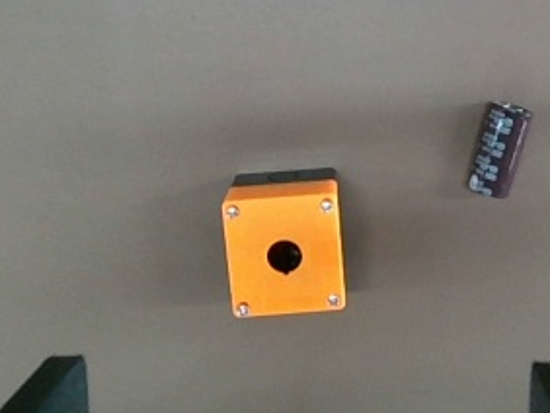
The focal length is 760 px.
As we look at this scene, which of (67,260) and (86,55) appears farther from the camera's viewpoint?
(67,260)

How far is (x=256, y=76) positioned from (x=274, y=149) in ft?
0.169

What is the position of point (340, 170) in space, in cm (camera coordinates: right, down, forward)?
(4.6, -2.6, 52.7)

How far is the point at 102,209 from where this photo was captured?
1.799 feet

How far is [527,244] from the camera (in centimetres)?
53.5

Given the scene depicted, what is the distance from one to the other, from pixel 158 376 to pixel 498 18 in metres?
0.356

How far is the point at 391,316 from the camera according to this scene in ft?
1.837

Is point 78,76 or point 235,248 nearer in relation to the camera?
point 235,248

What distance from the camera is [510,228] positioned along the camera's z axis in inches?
20.95

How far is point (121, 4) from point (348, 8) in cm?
15.0

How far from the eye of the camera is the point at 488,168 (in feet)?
1.627

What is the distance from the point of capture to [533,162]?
1.689 feet

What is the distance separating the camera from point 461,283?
0.548 meters

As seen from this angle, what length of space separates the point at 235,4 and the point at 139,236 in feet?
0.582

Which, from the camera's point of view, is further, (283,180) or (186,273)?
(186,273)

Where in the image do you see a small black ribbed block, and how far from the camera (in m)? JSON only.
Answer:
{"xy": [500, 149], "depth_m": 0.490}

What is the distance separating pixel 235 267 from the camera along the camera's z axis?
1.602ft

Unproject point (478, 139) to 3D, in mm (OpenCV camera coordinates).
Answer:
(141, -46, 509)
